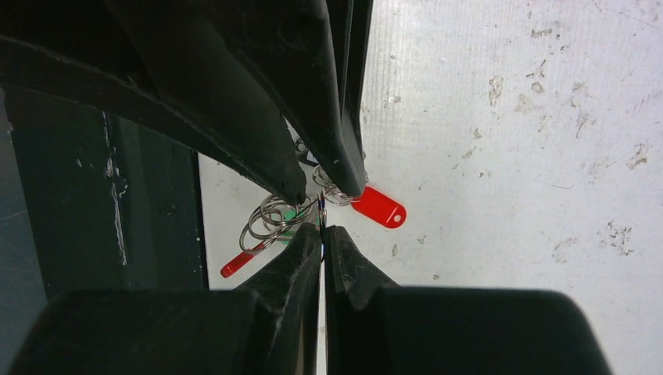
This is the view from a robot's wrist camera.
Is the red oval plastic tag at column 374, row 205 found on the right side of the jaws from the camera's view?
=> yes
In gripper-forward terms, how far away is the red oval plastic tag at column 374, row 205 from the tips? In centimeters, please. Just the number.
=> 8.1
